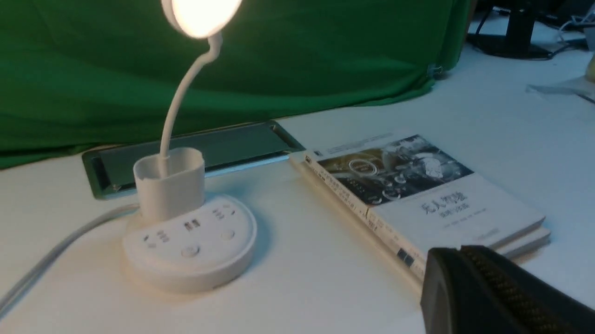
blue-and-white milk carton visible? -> No.
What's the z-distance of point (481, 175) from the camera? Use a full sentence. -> The estimated depth of point (481, 175) from the camera is 57.1 centimeters.
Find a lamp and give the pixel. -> (191, 246)
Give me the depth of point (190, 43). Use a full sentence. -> The camera is separated from point (190, 43) by 57.8 centimeters.
